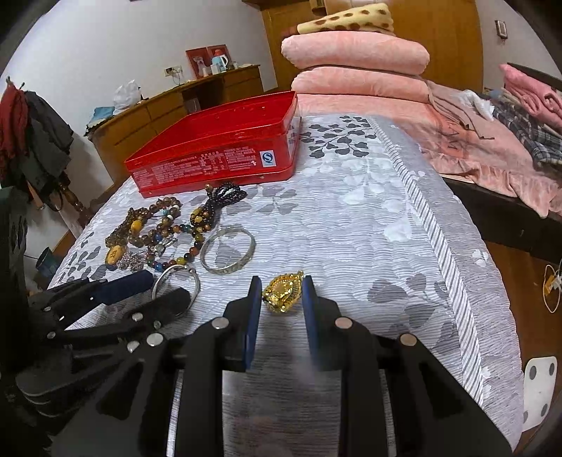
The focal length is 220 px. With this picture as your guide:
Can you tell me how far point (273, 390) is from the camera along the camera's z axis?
0.10 metres

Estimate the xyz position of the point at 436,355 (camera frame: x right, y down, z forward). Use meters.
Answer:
(0.088, 0.071, 0.085)

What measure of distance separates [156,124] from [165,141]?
57.28 inches

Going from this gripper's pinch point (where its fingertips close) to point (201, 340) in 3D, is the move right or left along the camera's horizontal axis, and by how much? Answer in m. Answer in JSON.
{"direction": "left", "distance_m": 0.029}

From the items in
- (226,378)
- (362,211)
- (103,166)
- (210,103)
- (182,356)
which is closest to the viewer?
(182,356)

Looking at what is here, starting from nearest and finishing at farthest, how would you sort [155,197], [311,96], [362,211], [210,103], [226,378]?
[226,378]
[362,211]
[155,197]
[311,96]
[210,103]

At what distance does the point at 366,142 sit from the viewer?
0.28 metres

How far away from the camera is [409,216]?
17.0 cm

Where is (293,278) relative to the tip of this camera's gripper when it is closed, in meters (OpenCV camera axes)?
(0.006, -0.008, -0.001)

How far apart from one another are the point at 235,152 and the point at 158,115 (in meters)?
1.69

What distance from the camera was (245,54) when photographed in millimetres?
2510

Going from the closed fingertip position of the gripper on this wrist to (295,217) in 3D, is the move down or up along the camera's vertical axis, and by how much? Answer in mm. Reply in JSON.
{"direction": "up", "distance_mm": 48}

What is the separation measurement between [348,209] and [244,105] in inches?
13.10

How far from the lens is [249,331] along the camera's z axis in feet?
0.25

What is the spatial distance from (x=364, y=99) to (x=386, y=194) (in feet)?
2.43

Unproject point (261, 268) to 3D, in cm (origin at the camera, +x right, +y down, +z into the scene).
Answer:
(-1.5, 2.8, 16.2)

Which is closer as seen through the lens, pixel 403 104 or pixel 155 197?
pixel 155 197

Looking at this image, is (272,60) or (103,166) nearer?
(103,166)

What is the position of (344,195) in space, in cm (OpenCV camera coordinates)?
(6.2, -3.5, 20.6)

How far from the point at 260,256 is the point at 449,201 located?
0.646ft

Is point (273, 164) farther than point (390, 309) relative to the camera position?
Yes

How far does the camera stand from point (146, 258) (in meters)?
0.18

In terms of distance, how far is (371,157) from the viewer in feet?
0.83

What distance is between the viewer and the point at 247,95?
2224 mm

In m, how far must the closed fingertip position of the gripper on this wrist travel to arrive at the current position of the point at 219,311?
0.05

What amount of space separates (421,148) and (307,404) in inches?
30.86

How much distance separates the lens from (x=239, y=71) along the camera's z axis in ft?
6.50
